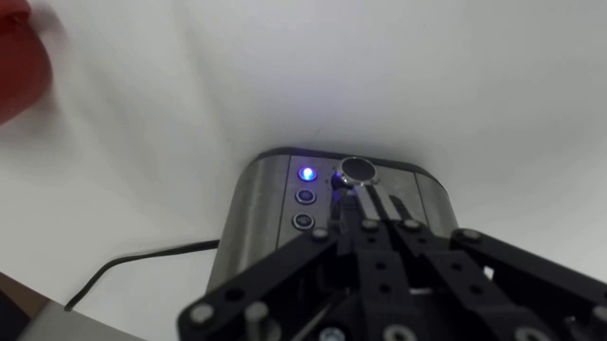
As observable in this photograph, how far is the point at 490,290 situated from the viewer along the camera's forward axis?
0.09 metres

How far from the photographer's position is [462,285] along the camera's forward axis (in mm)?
91

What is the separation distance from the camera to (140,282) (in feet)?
1.16

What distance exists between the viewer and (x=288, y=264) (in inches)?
4.13

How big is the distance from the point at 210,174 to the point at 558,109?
247 millimetres

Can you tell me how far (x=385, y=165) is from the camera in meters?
0.23

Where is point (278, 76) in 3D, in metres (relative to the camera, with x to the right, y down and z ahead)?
(-0.017, -0.062, 0.227)

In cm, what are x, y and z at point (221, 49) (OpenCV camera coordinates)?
(-5.3, -7.7, 21.9)

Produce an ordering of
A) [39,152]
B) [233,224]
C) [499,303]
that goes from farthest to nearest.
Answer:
[39,152], [233,224], [499,303]

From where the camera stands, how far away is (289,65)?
0.728ft

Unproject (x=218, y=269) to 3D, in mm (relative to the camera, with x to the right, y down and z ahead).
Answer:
(-44, 50, 179)

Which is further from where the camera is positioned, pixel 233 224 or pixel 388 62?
pixel 388 62

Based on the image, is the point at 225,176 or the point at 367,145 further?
the point at 225,176

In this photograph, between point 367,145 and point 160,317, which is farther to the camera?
point 160,317

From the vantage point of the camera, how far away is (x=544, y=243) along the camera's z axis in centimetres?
29.1

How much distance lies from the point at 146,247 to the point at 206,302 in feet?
0.87

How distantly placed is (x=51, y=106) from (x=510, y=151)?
328mm

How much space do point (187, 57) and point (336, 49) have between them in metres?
0.10

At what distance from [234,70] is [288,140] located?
0.06 m

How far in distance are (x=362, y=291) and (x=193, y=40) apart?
0.624 ft

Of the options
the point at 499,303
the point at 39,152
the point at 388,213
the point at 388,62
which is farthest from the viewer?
the point at 39,152

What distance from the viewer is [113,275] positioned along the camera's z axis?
0.35 metres

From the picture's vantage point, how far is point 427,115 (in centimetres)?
23.5
